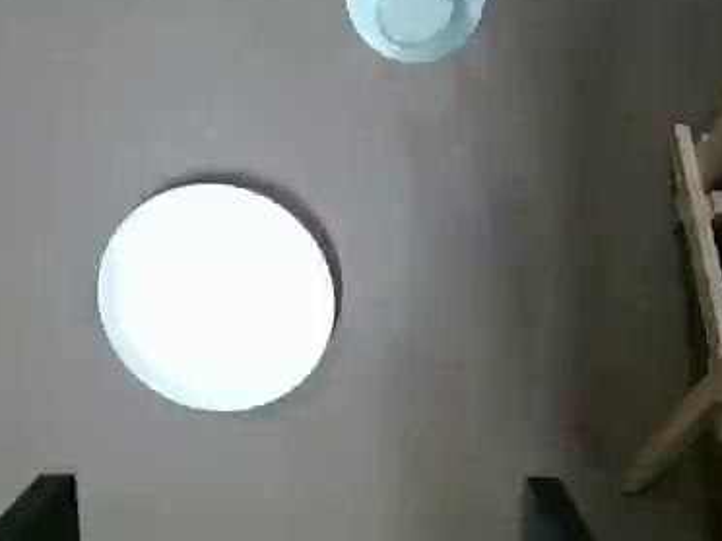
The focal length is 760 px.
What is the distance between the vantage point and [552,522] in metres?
0.122

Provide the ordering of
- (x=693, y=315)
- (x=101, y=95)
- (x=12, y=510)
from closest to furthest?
(x=12, y=510)
(x=101, y=95)
(x=693, y=315)

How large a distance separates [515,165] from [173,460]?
373 mm

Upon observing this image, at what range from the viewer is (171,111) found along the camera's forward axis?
0.556 m

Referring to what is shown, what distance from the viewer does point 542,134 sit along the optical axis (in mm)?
555

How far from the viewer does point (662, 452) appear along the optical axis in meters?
0.546

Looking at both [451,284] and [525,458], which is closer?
[451,284]

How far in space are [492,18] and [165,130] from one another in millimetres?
253

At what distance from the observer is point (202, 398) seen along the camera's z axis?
0.619 m

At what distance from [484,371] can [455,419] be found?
49 millimetres

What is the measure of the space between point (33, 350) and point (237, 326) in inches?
6.80

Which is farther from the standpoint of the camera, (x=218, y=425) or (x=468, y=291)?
(x=218, y=425)

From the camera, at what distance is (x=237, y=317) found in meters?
0.600

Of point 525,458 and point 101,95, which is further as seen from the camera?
point 525,458

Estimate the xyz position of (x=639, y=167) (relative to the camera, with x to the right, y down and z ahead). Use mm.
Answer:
(207, -77, 560)

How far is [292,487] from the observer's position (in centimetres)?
64.7

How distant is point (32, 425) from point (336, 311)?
0.280m

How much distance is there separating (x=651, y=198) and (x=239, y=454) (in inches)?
15.34

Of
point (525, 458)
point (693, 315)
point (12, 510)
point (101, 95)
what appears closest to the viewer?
point (12, 510)

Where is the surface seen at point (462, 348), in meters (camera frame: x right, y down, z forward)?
(0.081, 0.062, 0.606)

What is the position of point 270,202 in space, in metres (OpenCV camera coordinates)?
(-0.068, -0.052, 0.568)

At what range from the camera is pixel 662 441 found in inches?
21.18

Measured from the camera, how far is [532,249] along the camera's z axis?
58.0 cm
